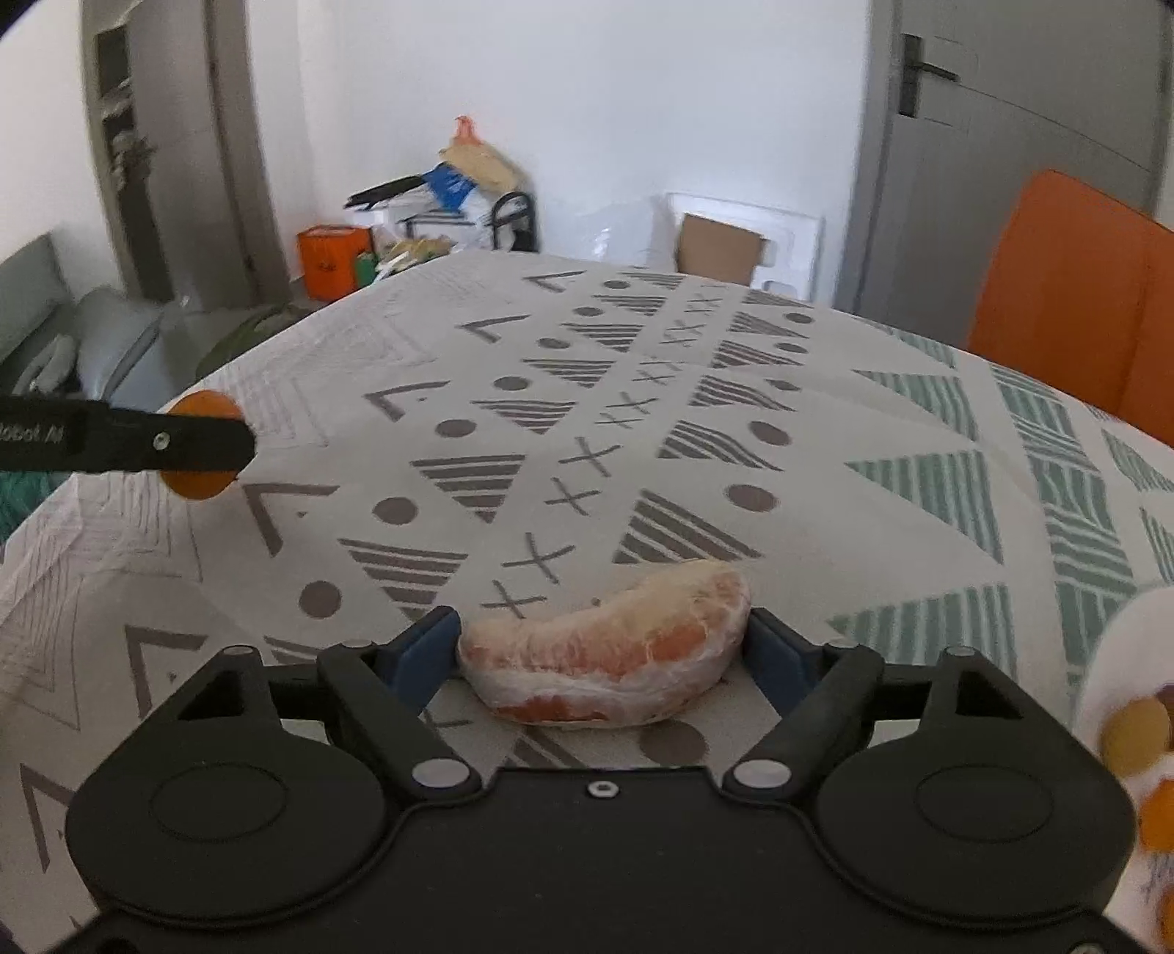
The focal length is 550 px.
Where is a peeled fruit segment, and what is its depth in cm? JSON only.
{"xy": [629, 660], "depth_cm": 12.1}
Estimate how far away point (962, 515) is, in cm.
20.1
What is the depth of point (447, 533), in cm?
20.1
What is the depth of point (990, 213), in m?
1.051
